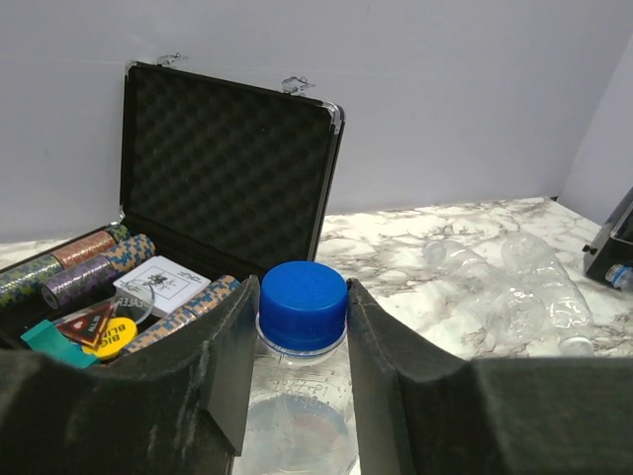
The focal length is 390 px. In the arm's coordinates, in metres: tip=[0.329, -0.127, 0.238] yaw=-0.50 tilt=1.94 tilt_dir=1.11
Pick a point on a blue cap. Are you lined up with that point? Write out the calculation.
Blue cap: pixel (303, 287)
Spot straight below the gripper: (302, 291)
Error right in the picture ~ 0.000 m
Error up in the picture ~ -0.013 m
Picture right, in the arm's axes = (cos(yaw), sin(yaw)) = (cos(-0.50), sin(-0.50)) = (0.878, -0.479)
Picture up, in the arm's axes = (-sin(yaw), cos(yaw)) = (0.479, 0.878)
Move = error right * picture right + error up * picture up = 0.000 * (0.878, -0.479) + (-0.013) * (0.479, 0.878) = (-0.006, -0.011) m
Target = tip + move = (0.329, -0.127) + (-0.006, -0.011) = (0.323, -0.138) m
Distance to move = sqrt((-0.006)**2 + (-0.011)**2) = 0.013 m
Lined up (within 0.02 m)? 0.013 < 0.02, so yes
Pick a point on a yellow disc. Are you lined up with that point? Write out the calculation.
Yellow disc: pixel (110, 339)
Spot straight below the gripper: (302, 291)
Error right in the picture ~ -0.180 m
Error up in the picture ~ 0.159 m (measured parallel to the ground, though from here the point appears below the landing spot)
Picture right, in the arm's axes = (cos(yaw), sin(yaw)) = (cos(-0.50), sin(-0.50)) = (0.878, -0.479)
Picture up, in the arm's axes = (-sin(yaw), cos(yaw)) = (0.479, 0.878)
Move = error right * picture right + error up * picture up = -0.180 * (0.878, -0.479) + 0.159 * (0.479, 0.878) = (-0.082, 0.226) m
Target = tip + move = (0.329, -0.127) + (-0.082, 0.226) = (0.247, 0.099) m
Distance to move = sqrt((-0.082)**2 + 0.226**2) = 0.240 m
Lined up (within 0.02 m)? 0.240 >= 0.02, so no
